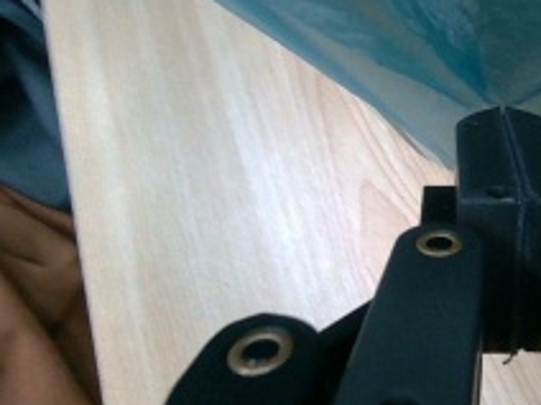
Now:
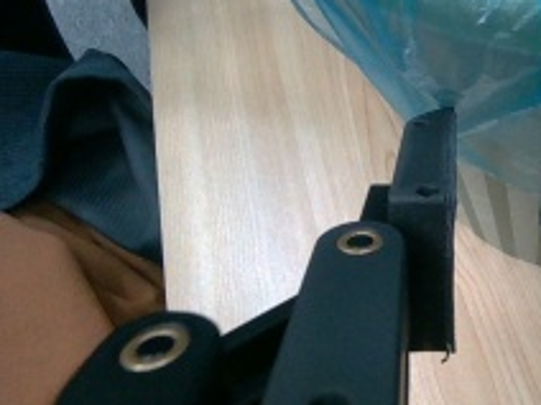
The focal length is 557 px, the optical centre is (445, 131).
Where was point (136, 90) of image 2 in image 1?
[29, 29]
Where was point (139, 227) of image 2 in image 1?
[57, 181]
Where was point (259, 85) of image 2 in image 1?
[167, 7]
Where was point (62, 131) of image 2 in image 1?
out of view
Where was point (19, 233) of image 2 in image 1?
out of view
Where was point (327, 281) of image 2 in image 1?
on the gripper
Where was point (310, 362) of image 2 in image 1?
on the gripper
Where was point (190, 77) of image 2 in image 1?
[88, 5]
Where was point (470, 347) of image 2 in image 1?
hidden
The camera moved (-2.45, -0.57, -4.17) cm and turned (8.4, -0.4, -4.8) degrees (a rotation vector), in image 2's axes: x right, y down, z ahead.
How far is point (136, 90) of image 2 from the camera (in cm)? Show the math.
Match in image 1: (29, 29)
Lens distortion: small
With the camera's turn undone = (29, 29) rotated by (-8.4, 0.4, 4.8) degrees = (50, 79)
Shift in x = 50 - 136 = -86 px
Pixels from centre = 50 - 445 = -395 px
Depth = (focal length · move right - pixels from centre · move ahead) / shift = (557 · (-2.45) - (-395) · (-4.17)) / (-86) = (-1364.65 - 1647.15) / (-86) = -3011.8 / (-86) = 35.0 cm
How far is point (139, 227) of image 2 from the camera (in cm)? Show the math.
Match in image 1: (57, 181)
Lens distortion: small
With the camera's turn undone = (57, 181) rotated by (-8.4, 0.4, 4.8) degrees = (49, 231)
Shift in x = 49 - 139 = -90 px
Pixels from centre = 49 - 445 = -396 px
Depth = (focal length · move right - pixels from centre · move ahead) / shift = (557 · (-2.45) - (-396) · (-4.17)) / (-90) = (-1364.65 - 1651.32) / (-90) = -3015.97 / (-90) = 33.5 cm
